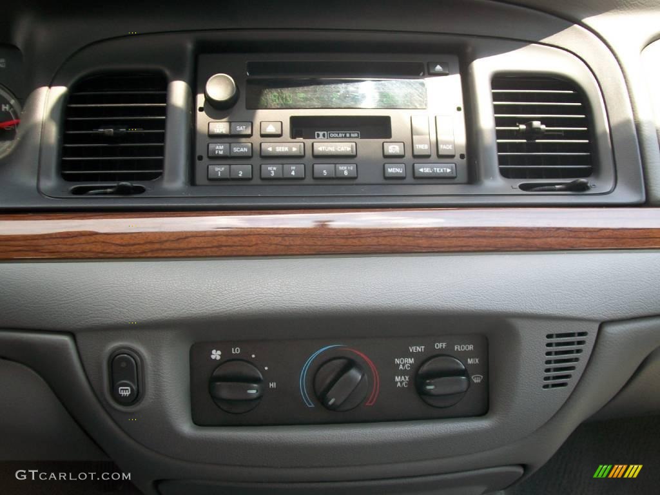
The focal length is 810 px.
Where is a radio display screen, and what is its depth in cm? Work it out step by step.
Pixel: (334, 93)
Edges: (247, 93), (425, 94)
Span in pixels = sqrt((425 - 247)^2 + (94 - 93)^2) = 178 px
True span: about 12.8 cm
Depth = focal length * true span / span in pixels = 810 * 12.8 / 178 = 58.2 cm
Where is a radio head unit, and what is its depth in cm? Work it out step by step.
Pixel: (329, 125)
Edges: (196, 122), (464, 125)
Span in pixels = sqrt((464 - 196)^2 + (125 - 122)^2) = 268 px
True span: about 18.9 cm
Depth = focal length * true span / span in pixels = 810 * 18.9 / 268 = 57.1 cm
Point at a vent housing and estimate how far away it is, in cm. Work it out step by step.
Pixel: (115, 128)
Edges: (80, 181), (152, 73)
Span in pixels = sqrt((152 - 80)^2 + (181 - 73)^2) = 130 px
True span: about 9.2 cm
Depth = focal length * true span / span in pixels = 810 * 9.2 / 130 = 57.3 cm
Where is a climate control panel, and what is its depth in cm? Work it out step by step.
Pixel: (338, 380)
Edges: (193, 385), (486, 375)
Span in pixels = sqrt((486 - 193)^2 + (385 - 375)^2) = 293 px
True span: about 19.8 cm
Depth = focal length * true span / span in pixels = 810 * 19.8 / 293 = 54.7 cm
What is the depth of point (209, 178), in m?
0.563
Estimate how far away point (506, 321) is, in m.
0.540
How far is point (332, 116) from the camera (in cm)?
57.5
